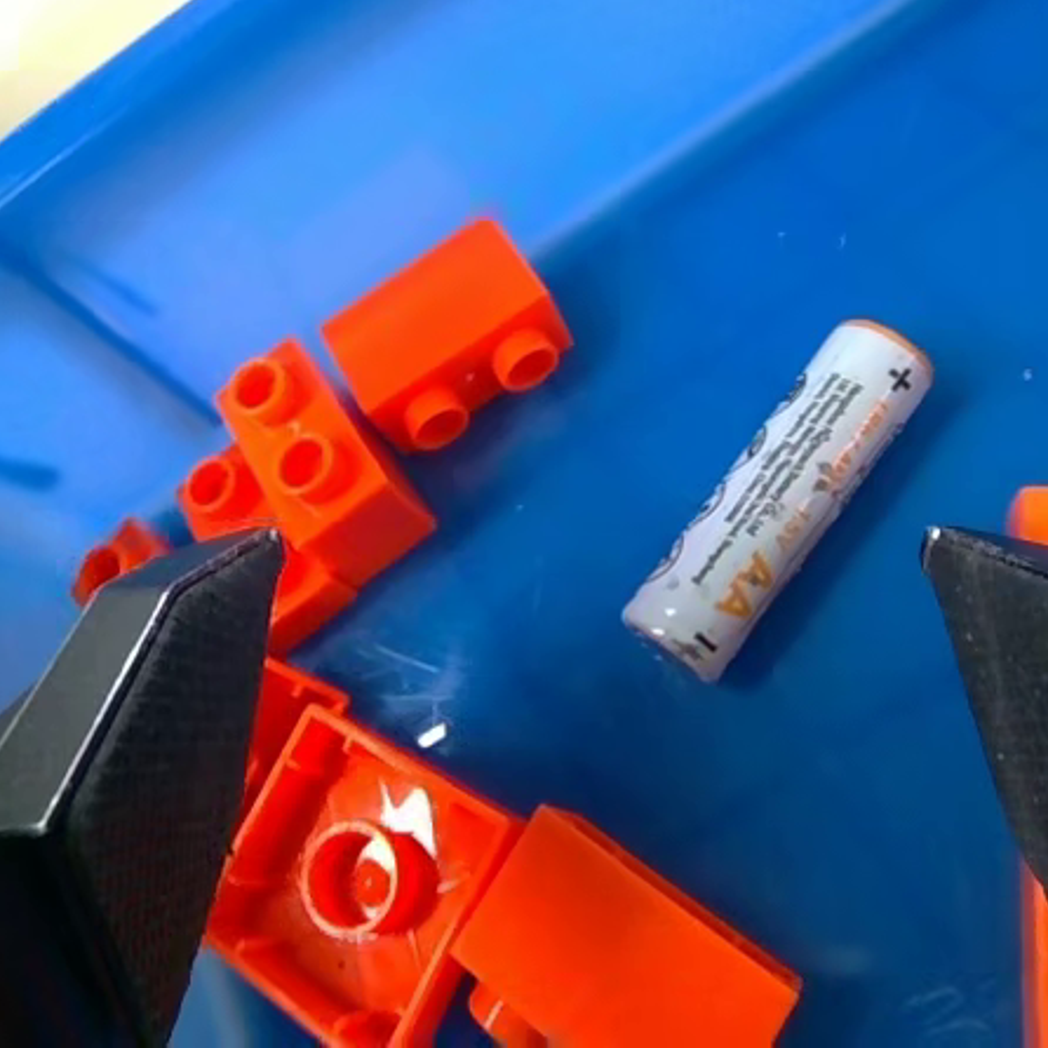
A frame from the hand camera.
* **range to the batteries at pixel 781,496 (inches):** 5
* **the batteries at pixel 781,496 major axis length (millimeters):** 56
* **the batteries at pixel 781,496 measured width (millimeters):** 15
